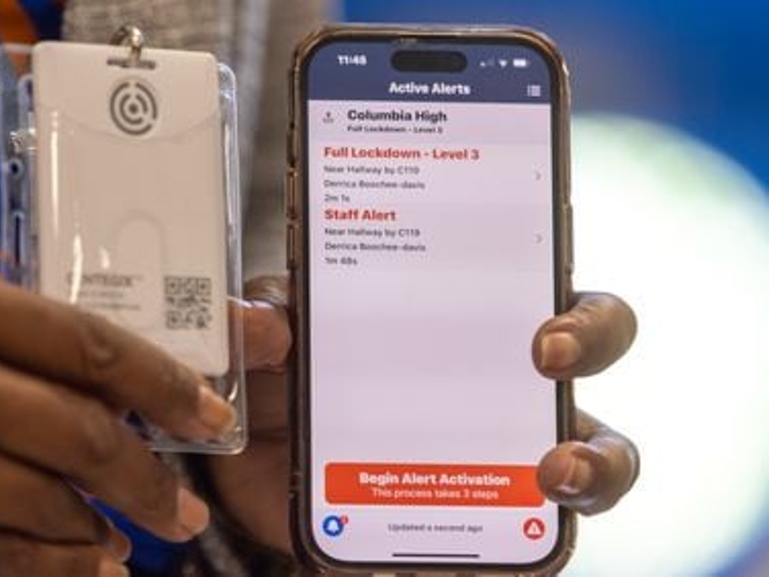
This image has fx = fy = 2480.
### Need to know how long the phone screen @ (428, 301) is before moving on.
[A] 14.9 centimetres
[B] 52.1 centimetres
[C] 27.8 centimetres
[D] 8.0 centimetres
A

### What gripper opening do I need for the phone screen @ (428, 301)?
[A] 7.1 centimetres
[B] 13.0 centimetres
A

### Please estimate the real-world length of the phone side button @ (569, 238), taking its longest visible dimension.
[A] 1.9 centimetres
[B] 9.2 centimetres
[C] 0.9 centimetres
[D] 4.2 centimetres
A

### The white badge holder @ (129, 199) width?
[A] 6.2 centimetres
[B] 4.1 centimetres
A

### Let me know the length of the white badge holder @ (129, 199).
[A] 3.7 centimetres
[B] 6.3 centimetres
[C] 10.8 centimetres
C

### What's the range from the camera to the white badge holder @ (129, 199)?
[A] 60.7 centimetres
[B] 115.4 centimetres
A

